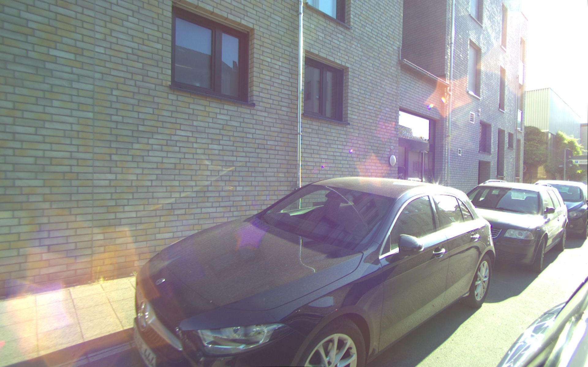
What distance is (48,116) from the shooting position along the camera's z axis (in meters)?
3.44

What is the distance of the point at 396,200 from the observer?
271cm

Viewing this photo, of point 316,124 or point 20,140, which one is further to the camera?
point 316,124

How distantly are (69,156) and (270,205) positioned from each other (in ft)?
8.08

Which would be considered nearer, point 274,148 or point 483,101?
point 274,148

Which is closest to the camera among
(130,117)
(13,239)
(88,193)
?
(13,239)

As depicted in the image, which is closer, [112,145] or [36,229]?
[36,229]

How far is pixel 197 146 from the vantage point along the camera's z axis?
4.62 metres

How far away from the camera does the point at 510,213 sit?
17.5 ft

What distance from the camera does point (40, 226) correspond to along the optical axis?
342 cm

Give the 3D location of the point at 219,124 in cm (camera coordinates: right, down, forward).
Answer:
(-113, -84, 484)

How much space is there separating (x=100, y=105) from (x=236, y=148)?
1.97m

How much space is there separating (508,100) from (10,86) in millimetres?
18363

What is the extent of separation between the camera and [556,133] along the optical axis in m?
26.2

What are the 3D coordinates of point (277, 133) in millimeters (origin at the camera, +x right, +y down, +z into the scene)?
(-228, -824, 5618)

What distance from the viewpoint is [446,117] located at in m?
10.3

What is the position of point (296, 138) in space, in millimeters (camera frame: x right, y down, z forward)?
(121, -775, 5914)

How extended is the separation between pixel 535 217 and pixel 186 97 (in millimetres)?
6047

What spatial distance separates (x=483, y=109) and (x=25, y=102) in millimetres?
14656

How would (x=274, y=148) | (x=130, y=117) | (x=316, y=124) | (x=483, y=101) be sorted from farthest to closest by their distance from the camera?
1. (x=483, y=101)
2. (x=316, y=124)
3. (x=274, y=148)
4. (x=130, y=117)

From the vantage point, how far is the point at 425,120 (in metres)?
12.6

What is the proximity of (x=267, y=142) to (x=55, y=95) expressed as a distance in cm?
301

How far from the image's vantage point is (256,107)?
5288 mm
